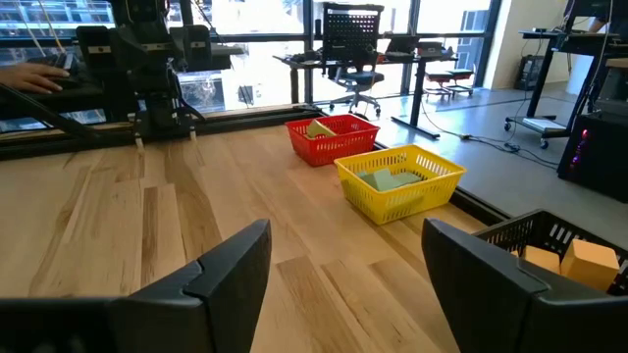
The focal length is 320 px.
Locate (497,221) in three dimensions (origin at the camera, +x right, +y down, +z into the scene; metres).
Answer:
(0.226, 0.055, 0.402)

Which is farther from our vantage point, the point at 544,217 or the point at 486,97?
the point at 486,97

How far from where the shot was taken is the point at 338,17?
7.492ft

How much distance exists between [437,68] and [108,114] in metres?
4.906

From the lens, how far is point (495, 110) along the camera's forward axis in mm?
4363

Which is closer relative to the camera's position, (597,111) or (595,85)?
(597,111)

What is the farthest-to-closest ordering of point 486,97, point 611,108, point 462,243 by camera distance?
point 486,97 → point 611,108 → point 462,243

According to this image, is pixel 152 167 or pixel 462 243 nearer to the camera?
pixel 462 243

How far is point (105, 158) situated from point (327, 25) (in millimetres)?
2052

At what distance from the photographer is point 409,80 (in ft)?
14.842

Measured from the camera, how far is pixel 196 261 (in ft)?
0.243

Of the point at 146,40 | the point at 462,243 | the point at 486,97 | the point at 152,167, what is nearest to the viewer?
the point at 462,243

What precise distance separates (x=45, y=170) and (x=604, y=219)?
2.773 m

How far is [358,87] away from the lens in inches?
140.09

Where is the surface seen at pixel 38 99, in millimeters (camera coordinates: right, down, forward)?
(-703, -195, 783)

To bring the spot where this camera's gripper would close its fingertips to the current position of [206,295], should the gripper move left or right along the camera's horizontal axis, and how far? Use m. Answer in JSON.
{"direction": "left", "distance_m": 0.032}

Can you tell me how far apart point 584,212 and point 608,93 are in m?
1.274

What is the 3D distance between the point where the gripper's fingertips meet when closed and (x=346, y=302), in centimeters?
21.8

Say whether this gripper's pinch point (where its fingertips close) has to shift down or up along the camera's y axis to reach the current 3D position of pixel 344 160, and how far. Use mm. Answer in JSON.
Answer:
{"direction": "up", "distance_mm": 44}

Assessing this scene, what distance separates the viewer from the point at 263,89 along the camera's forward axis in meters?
3.582

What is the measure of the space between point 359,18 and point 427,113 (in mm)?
2149

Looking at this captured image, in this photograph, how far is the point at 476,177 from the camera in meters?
2.515

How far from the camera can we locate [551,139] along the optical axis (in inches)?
131.18

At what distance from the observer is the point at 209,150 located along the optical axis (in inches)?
25.02

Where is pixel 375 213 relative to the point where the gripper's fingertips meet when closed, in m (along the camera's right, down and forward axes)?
(0.060, 0.027, 0.301)

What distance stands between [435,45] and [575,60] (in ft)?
11.194

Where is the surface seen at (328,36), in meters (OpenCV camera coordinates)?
(0.058, -1.034, 2.320)
